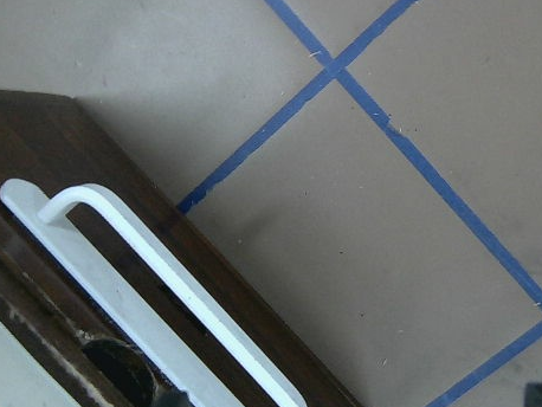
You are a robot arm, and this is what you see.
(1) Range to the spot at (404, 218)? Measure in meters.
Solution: 0.396 meters
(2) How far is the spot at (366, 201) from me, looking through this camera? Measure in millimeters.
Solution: 399 millimeters
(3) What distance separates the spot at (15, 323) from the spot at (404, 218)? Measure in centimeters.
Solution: 26.4 centimeters
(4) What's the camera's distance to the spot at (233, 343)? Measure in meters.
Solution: 0.263 meters
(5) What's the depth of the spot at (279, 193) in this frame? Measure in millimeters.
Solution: 410 millimeters
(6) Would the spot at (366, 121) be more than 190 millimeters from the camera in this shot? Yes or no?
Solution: yes
